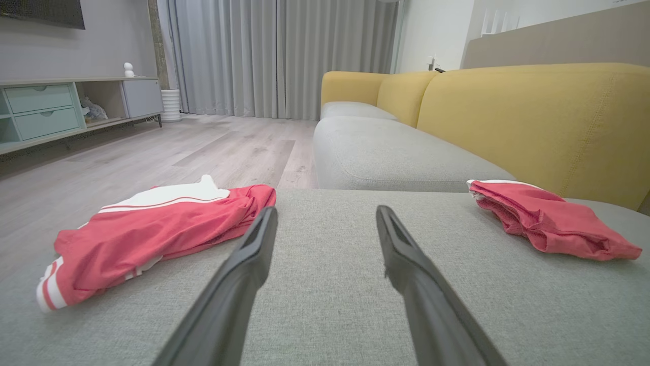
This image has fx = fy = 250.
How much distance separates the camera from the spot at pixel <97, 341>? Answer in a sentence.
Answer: The spot at pixel <97, 341> sits about 18.2 centimeters away.
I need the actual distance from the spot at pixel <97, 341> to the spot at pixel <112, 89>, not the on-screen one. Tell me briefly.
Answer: Straight line: 262.6 centimeters.
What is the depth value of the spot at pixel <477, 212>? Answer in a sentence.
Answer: I'd estimate 39.6 centimeters.
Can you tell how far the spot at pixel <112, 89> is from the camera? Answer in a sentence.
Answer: The camera is 200.6 centimeters from the spot at pixel <112, 89>.
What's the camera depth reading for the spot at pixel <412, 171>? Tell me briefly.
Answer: Maybe 69.5 centimeters.
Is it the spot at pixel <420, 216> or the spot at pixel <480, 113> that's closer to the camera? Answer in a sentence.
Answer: The closer one is the spot at pixel <420, 216>.
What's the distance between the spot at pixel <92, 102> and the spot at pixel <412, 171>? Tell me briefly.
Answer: roughly 258.3 centimeters
